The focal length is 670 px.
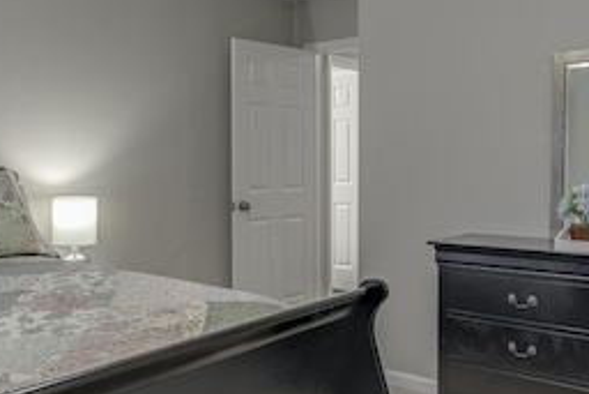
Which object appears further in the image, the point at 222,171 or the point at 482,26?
the point at 222,171

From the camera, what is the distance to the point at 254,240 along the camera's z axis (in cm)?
445

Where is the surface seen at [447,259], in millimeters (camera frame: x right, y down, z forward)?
(653, 263, 2870)

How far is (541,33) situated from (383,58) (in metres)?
0.83

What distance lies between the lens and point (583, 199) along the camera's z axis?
2669mm

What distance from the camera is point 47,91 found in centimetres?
339

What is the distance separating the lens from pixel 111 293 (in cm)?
187

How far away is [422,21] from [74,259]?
203cm

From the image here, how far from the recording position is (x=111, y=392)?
1.17m

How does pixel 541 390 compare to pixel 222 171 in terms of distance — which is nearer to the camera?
pixel 541 390

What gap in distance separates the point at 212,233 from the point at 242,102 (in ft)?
2.82

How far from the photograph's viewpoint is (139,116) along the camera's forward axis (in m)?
3.84

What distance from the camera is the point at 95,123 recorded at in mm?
3617

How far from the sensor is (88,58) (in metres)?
3.57

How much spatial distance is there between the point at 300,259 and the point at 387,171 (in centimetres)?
147

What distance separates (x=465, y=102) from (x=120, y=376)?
2.48 metres

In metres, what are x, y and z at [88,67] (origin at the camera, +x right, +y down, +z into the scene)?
(-1.10, -0.69, 3.58)

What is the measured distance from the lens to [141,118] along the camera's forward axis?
385 centimetres

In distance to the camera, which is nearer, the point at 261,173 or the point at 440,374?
the point at 440,374

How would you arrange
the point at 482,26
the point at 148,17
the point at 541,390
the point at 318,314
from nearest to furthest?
the point at 318,314
the point at 541,390
the point at 482,26
the point at 148,17

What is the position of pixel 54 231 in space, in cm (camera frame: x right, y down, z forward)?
(-116, 16, 324)

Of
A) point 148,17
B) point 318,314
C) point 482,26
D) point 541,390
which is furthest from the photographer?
point 148,17

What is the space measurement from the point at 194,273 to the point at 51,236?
44.0 inches
